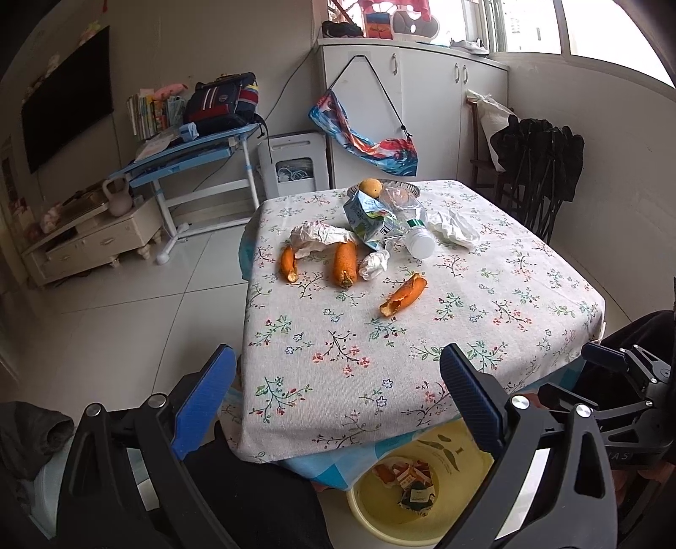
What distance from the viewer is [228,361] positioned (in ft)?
0.33

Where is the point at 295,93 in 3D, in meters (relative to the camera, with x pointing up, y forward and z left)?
(1.032, 1.214, 0.230)

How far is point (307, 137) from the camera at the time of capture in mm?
1199

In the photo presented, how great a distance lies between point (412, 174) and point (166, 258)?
57.08 inches

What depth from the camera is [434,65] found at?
1000 millimetres

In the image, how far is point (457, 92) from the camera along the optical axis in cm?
110.7

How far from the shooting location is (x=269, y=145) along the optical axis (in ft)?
3.83

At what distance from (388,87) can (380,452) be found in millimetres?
1450

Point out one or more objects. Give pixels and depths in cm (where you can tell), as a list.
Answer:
- clear plastic bottle [416,236]
- crushed milk carton [367,220]: 37.6 cm
- floral tablecloth [422,338]: 24.6 cm
- yellow bin [422,485]: 37.6 cm
- blue desk [190,156]: 95.4 cm

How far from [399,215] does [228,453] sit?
36.9 centimetres

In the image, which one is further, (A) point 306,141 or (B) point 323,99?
(A) point 306,141

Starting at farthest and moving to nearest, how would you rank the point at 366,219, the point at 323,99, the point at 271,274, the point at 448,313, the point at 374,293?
the point at 323,99
the point at 366,219
the point at 271,274
the point at 374,293
the point at 448,313

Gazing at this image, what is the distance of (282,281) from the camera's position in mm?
332

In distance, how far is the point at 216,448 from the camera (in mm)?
196

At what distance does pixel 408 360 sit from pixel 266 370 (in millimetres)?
133

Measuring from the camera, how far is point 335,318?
10.97 inches

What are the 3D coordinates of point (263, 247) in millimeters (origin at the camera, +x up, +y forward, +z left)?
(43, 402, 116)

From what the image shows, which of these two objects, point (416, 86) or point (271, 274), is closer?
point (271, 274)
